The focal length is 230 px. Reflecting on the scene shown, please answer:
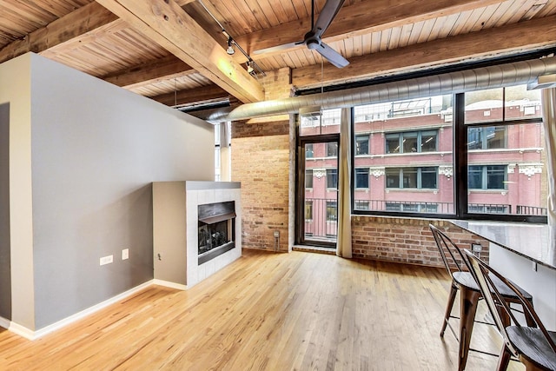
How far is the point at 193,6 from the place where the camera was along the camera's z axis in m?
2.77

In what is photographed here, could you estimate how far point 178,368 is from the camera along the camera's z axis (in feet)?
5.66

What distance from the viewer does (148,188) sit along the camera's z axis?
3.19 metres

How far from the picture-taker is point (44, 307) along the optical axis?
2.12 meters

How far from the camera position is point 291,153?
15.0ft

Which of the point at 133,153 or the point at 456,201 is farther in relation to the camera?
the point at 456,201

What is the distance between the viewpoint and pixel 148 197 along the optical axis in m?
3.18

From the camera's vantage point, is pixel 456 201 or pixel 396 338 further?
pixel 456 201

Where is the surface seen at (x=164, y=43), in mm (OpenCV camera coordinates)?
(-1263, -1577, 2518)

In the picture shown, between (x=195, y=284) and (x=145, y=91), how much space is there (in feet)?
14.9

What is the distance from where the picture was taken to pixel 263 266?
149 inches

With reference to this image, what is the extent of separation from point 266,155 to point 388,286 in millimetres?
3068

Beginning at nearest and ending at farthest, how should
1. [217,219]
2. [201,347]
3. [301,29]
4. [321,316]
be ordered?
[201,347] → [321,316] → [301,29] → [217,219]

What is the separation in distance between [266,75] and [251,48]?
1136 millimetres

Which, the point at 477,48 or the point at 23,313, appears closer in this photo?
the point at 23,313

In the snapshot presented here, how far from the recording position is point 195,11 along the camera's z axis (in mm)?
2857

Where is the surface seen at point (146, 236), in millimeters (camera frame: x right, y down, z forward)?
(-1822, 710, 3129)

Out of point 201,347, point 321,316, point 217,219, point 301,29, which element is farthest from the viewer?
point 217,219

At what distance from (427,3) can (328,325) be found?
3.61 metres

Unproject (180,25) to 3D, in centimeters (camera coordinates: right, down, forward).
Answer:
(-107, -174, 247)

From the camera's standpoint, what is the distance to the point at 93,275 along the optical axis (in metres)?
2.50

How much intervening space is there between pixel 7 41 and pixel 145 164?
2772mm

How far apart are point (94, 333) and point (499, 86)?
5384 millimetres
